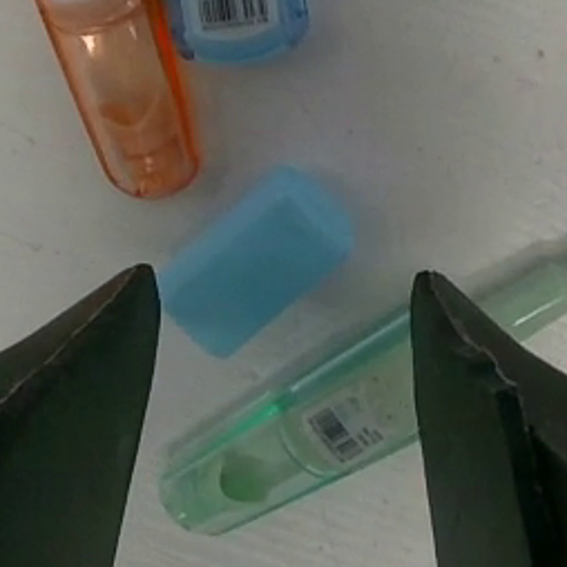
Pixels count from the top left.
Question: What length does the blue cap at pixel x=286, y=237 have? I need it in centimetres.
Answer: 4.2 centimetres

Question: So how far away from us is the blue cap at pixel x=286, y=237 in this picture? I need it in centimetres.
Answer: 17.9 centimetres

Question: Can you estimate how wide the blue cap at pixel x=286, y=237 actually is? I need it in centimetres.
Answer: 2.3 centimetres

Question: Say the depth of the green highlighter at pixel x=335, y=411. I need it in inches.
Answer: 7.4 inches

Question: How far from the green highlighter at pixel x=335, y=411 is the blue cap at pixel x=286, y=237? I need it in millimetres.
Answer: 41 millimetres

